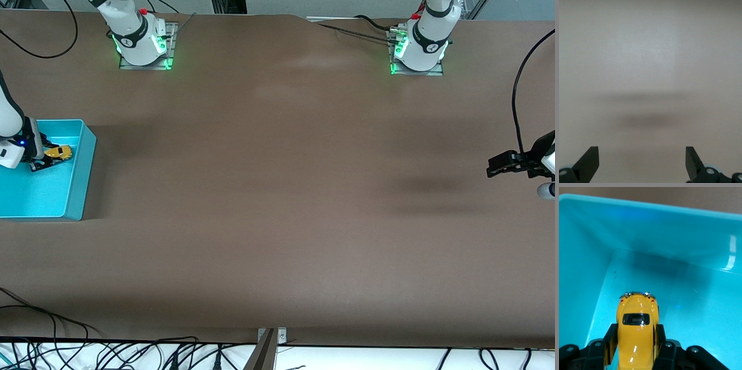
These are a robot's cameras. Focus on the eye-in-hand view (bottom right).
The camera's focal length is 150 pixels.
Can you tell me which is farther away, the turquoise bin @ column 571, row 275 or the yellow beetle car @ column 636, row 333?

Looks like the turquoise bin.

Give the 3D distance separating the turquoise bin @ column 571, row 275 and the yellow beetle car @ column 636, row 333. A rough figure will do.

Close to 9 cm.

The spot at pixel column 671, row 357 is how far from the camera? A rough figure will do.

10 cm, roughly.

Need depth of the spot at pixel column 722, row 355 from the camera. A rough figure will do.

17 cm or so.

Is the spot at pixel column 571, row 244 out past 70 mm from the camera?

yep

